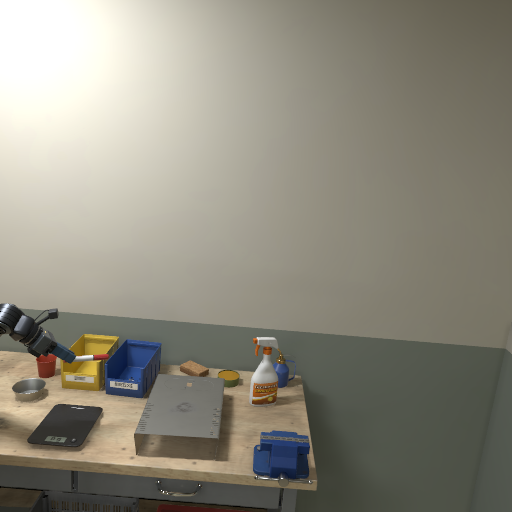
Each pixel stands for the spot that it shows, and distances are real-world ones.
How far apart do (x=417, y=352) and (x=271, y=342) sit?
698 millimetres

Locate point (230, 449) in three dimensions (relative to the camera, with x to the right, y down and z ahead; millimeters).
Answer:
(-82, 620, 1481)

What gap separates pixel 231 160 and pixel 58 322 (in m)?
1.011

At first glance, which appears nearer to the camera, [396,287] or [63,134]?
[63,134]

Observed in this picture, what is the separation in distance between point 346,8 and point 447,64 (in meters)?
0.426

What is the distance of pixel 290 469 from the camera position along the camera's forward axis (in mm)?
1312

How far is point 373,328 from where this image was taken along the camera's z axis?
1.955 meters

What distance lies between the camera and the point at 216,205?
1848mm

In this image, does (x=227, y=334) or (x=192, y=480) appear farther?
(x=227, y=334)

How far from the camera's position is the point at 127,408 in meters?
1.657

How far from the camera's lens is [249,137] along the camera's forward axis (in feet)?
5.857

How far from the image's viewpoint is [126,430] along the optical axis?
153.3cm

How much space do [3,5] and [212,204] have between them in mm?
1047

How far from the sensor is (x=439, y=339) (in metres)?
1.961

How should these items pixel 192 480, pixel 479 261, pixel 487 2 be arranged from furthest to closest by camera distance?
pixel 479 261
pixel 487 2
pixel 192 480

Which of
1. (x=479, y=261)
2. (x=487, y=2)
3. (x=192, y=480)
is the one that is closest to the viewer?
(x=192, y=480)

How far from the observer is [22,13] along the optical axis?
170.0cm

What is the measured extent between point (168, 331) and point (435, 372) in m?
1.163

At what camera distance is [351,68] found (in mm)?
1721

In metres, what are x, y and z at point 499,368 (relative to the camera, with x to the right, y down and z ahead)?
(1.046, 0.483, 1.986)

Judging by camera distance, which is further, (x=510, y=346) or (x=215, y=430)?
(x=510, y=346)

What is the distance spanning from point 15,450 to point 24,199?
0.958m

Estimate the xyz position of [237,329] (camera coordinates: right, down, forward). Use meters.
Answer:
(-0.079, 0.313, 1.968)
